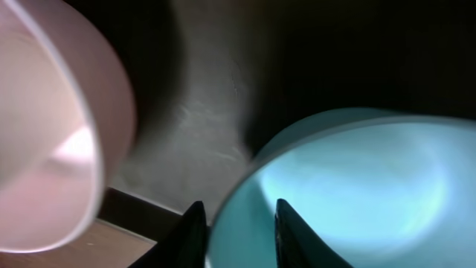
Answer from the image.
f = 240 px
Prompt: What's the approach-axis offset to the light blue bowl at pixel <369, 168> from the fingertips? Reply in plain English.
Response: Along the gripper's pointing direction, the light blue bowl at pixel <369, 168> lies ahead of the fingertips by 0.022 m.

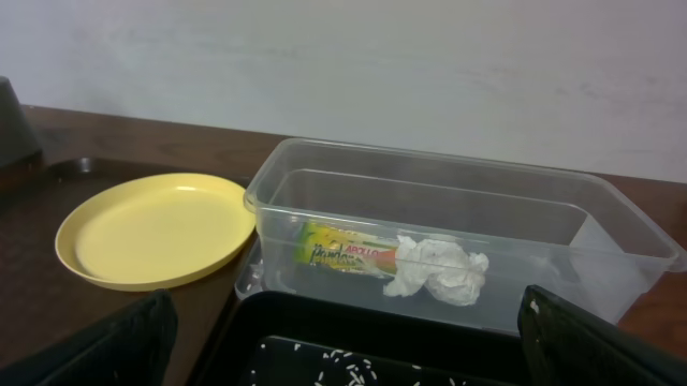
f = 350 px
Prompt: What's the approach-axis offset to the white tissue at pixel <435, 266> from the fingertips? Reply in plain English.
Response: Along the gripper's pointing direction, the white tissue at pixel <435, 266> lies ahead of the fingertips by 0.142 m.

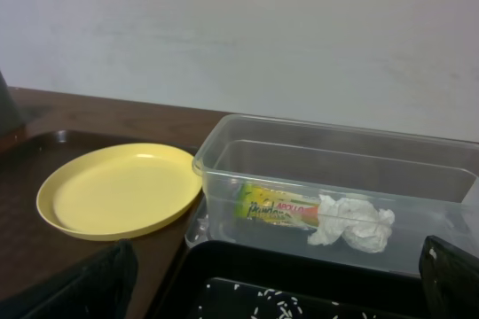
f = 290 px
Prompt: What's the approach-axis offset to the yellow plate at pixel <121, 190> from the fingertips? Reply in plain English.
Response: Along the gripper's pointing direction, the yellow plate at pixel <121, 190> lies ahead of the fingertips by 0.240 m.

